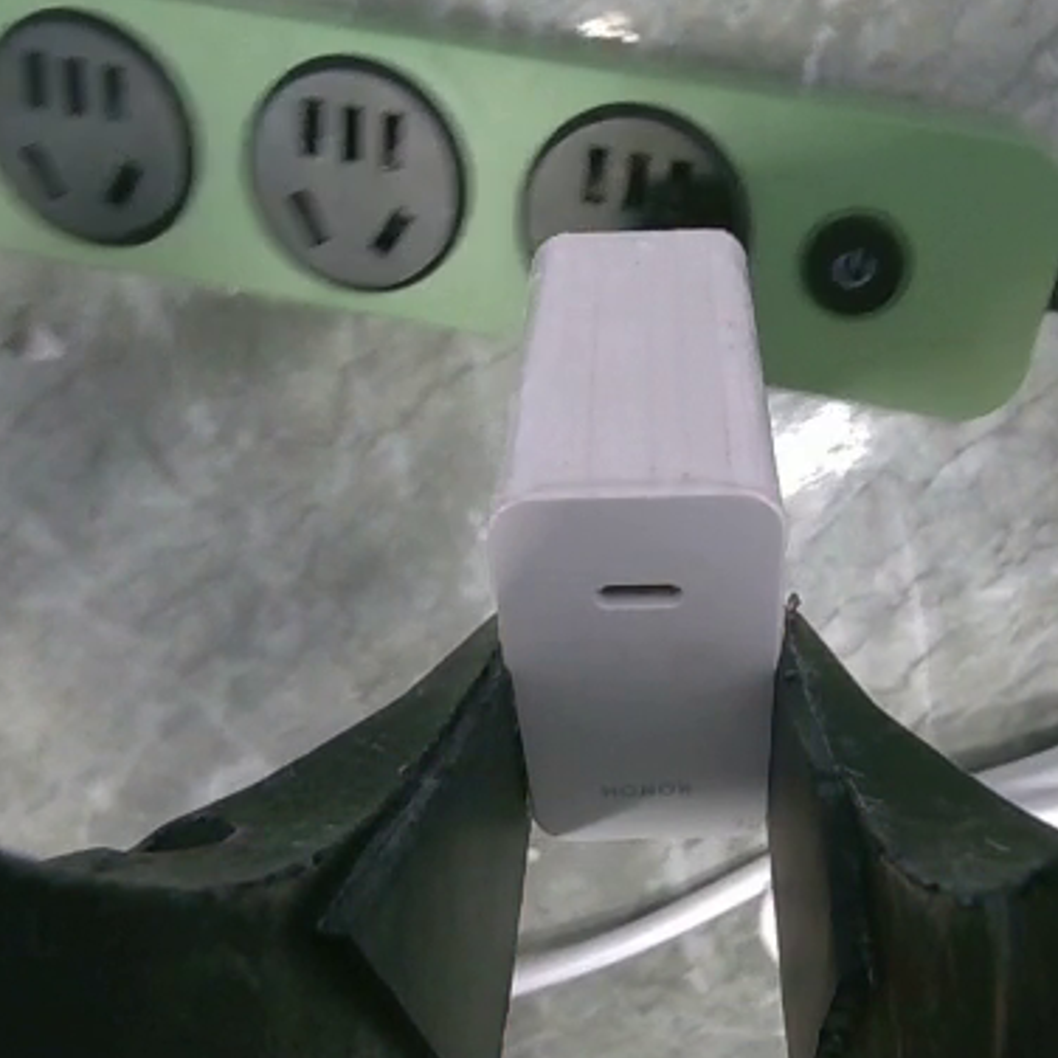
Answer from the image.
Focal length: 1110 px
The longest visible dimension of the boxy plug at <640, 507> is 3.0in.
A gripper closing on the boxy plug at <640, 507> needs an opening of about 1.1in.
